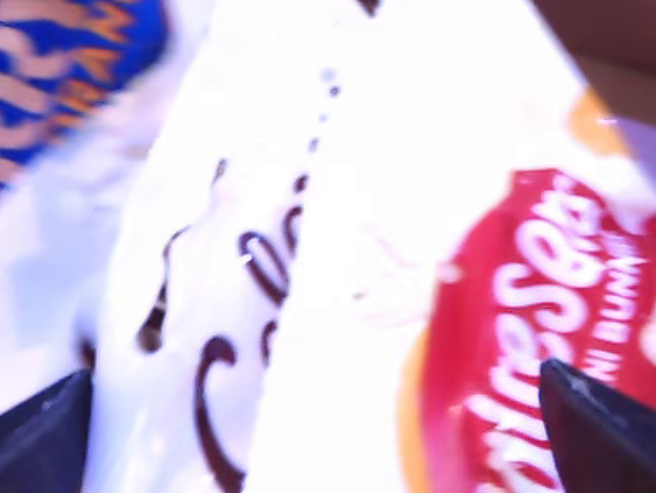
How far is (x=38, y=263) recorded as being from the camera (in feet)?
0.447

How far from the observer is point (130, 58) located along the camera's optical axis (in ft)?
0.474

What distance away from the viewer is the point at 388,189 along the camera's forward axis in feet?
0.457

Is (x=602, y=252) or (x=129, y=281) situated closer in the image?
(x=129, y=281)

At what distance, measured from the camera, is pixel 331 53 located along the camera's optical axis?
0.138 metres

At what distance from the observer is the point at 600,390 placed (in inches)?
4.67

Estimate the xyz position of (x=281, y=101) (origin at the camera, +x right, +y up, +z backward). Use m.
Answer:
(-0.008, 0.027, -0.135)

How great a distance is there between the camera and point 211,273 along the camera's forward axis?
0.426ft

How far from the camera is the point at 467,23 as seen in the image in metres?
0.145

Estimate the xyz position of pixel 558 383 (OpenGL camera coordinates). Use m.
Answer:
(0.038, -0.023, -0.126)

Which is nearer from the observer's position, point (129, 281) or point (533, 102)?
point (129, 281)

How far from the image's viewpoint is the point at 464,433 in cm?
15.3

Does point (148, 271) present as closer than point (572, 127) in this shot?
Yes

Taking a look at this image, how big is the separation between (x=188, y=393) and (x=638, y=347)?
96 mm

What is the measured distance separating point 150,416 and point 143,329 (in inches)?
0.58

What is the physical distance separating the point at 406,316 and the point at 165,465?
5.1 centimetres

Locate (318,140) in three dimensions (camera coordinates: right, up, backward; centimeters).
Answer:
(-0.2, 1.9, -13.4)

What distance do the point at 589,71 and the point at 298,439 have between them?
156 millimetres

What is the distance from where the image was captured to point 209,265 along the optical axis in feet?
0.427

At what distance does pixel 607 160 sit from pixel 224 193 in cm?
9.0

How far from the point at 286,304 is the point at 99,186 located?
0.043 m
